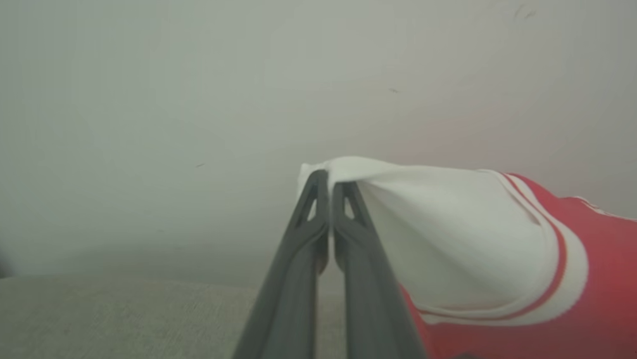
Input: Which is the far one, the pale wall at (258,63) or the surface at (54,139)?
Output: That would be the surface at (54,139).
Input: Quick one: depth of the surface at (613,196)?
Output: Estimated at 34.0 centimetres.
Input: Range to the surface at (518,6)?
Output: Around 26.1 centimetres.
